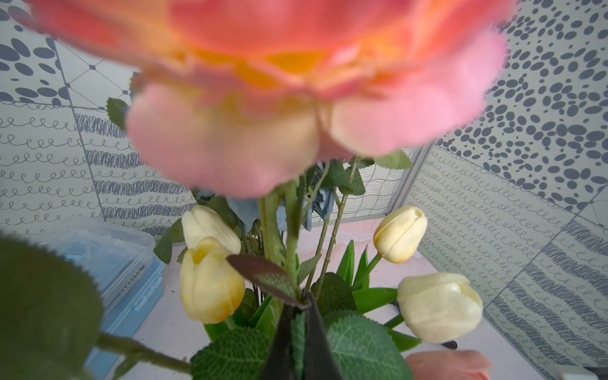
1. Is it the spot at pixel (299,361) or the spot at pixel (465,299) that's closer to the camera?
The spot at pixel (299,361) is closest.
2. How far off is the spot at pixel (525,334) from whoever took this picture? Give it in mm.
478 mm, roughly.
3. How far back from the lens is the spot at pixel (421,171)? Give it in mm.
Approximately 695 mm.
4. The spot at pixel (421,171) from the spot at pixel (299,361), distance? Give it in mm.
~747 mm
